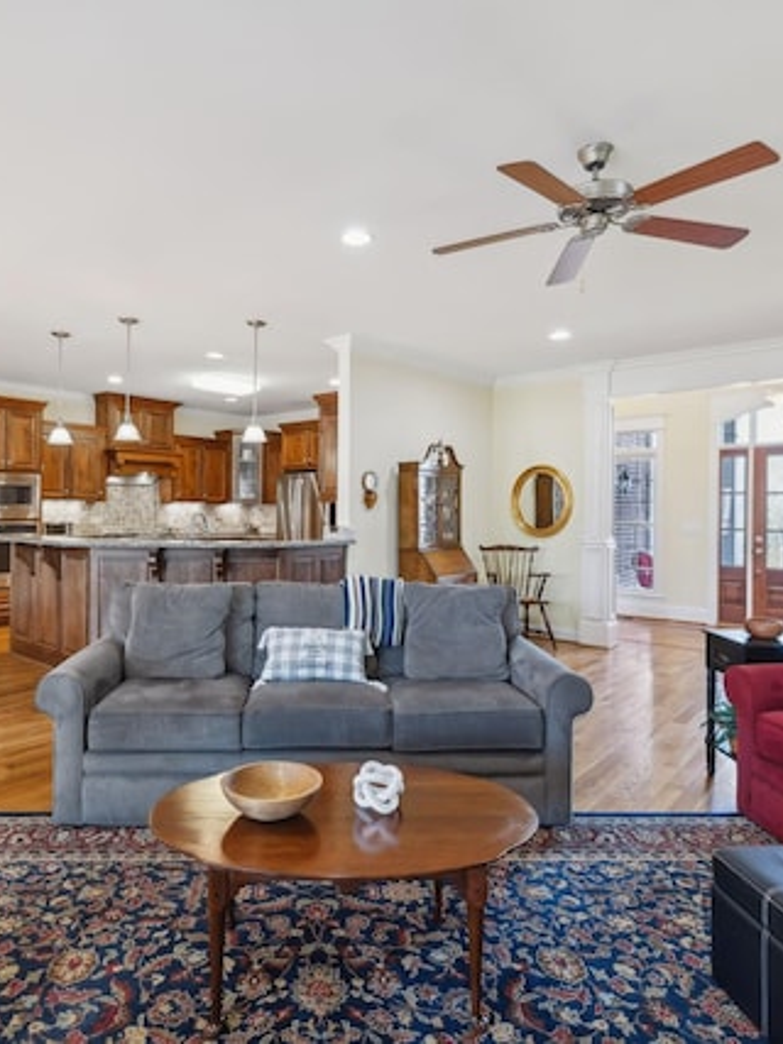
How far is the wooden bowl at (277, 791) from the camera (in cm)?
202.5
